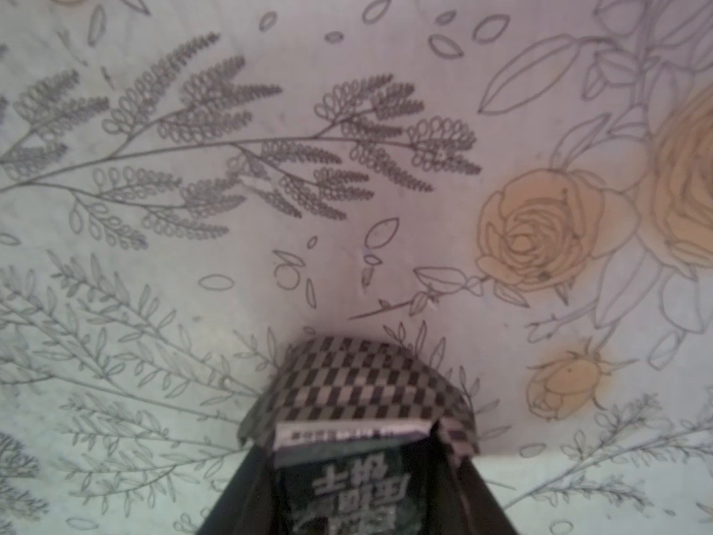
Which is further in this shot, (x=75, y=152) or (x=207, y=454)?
(x=207, y=454)

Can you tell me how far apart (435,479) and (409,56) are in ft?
0.26

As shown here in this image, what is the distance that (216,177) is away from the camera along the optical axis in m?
0.08

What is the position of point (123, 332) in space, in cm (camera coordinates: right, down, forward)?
(-5.7, 1.4, 8.9)

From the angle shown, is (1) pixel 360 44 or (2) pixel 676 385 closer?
(1) pixel 360 44

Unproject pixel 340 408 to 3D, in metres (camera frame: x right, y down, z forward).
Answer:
(-0.003, 0.026, 0.075)

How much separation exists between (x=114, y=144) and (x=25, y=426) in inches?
3.15

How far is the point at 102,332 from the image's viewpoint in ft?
0.29

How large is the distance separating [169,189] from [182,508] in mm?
89

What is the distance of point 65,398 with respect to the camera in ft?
0.32

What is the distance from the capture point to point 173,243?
81 millimetres

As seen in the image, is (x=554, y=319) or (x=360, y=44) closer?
(x=360, y=44)

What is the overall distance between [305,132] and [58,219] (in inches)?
2.29

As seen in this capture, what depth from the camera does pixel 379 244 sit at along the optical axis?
0.267 ft

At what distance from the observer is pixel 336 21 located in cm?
6.5

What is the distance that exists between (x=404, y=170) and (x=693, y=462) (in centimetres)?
11.0

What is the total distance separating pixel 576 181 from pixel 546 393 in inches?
1.99

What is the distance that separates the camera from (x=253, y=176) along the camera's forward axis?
0.08 meters

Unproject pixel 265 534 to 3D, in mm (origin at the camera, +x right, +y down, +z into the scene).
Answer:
(-19, 51, 78)

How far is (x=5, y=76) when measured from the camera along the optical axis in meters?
0.07

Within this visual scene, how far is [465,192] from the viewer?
0.08 metres
